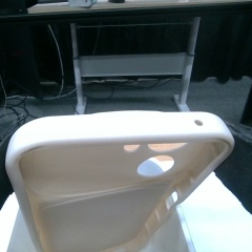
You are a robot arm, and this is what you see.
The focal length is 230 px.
Seen from the camera, the point at (226,84) lies at a depth of 2.08 meters.
The cream phone case near (119,178) has a depth from the camera of 0.10 meters.
The camera is separated from the point at (21,74) by 1.64 meters.
The real-world distance between the point at (77,132) and the cream phone case near (119,178) is approximately 0.03 meters.
Measured in 3D, the distance from the point at (144,120) to the point at (21,74) is 1.79 meters.
Compared with the point at (169,187), the point at (46,57) is farther from the lens by 1.54 meters.
From the viewpoint of this photo, the point at (24,53) is 1.47 meters away.
In this image, the depth of the point at (77,132) is roughly 0.07 meters.
